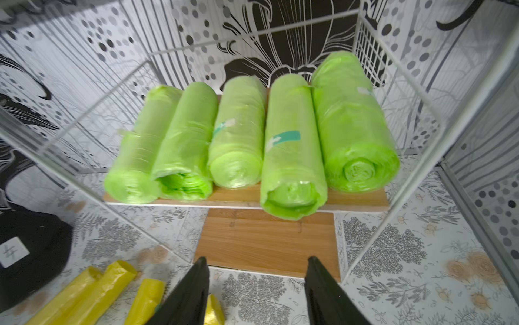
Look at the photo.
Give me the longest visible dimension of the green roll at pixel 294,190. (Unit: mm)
about 133 millimetres
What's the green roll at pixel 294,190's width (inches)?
about 1.5 inches
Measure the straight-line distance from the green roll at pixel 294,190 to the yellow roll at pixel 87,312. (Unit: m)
about 0.464 metres
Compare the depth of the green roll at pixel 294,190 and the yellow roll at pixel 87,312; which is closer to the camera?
the green roll
